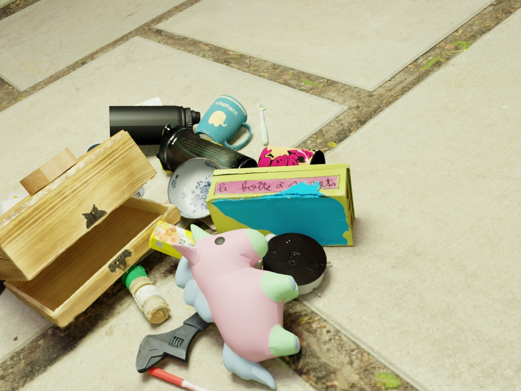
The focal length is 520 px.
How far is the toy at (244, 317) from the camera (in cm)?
70.8
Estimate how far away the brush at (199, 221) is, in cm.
96.5
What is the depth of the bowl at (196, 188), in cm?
94.6
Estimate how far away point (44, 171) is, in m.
0.819
